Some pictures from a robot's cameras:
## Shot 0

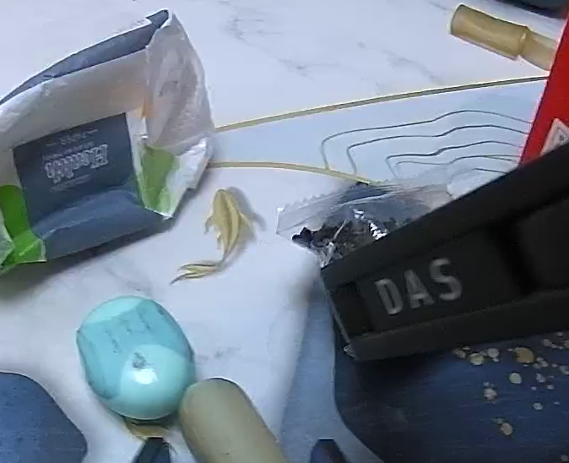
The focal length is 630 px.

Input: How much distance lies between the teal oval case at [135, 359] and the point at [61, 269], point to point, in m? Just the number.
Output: 0.07
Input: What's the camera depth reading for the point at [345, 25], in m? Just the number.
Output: 0.38
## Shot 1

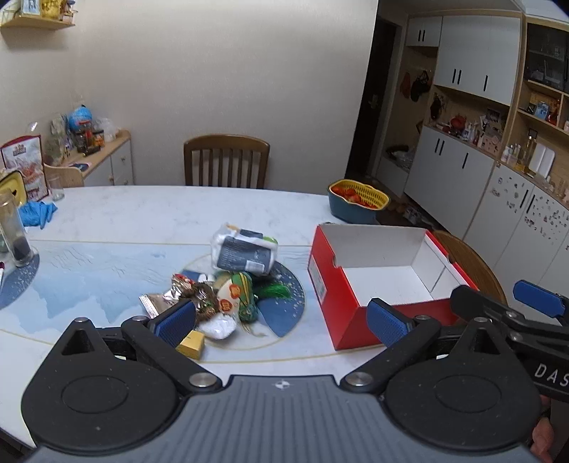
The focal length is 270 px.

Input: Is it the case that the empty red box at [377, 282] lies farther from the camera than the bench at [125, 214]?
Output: No
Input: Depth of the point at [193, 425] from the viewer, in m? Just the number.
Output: 0.04
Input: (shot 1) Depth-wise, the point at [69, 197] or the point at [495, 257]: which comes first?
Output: point at [69, 197]
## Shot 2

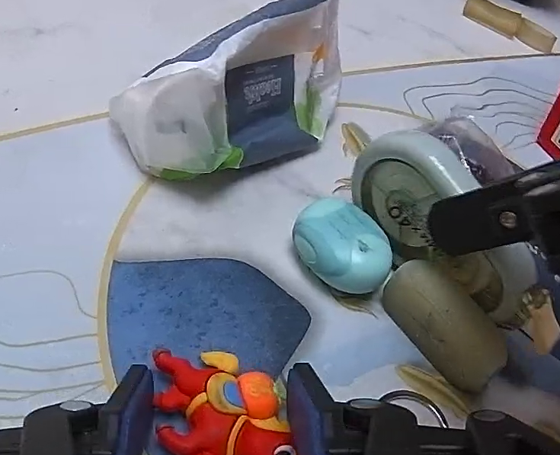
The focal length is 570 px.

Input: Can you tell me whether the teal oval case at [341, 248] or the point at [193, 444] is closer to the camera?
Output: point at [193, 444]
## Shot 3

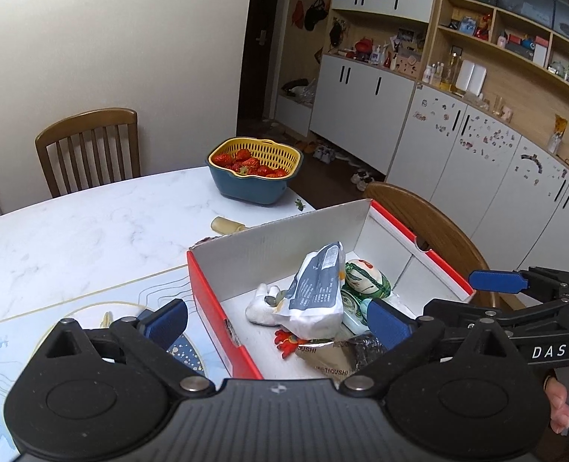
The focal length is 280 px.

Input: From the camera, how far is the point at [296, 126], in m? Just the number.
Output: 2.86
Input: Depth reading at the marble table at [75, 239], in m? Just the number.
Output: 0.40
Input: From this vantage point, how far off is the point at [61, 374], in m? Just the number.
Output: 0.05
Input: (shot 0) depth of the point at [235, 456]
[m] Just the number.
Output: 0.15
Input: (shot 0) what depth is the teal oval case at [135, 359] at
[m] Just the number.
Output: 0.17
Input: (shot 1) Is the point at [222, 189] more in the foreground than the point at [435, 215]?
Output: Yes
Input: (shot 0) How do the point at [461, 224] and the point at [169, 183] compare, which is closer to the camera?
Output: point at [461, 224]
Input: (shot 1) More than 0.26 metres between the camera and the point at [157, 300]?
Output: Yes
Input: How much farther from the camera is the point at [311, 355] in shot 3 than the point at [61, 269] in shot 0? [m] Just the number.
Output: 0.07
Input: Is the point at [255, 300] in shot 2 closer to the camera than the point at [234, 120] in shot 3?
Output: Yes
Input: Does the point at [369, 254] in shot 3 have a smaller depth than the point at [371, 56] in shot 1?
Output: Yes
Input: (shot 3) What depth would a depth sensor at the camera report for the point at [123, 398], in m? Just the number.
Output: 0.05
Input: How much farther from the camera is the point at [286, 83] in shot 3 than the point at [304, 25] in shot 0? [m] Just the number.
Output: 2.51
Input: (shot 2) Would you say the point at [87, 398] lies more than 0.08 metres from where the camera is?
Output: Yes
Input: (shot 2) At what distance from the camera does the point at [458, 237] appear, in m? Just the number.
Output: 0.17
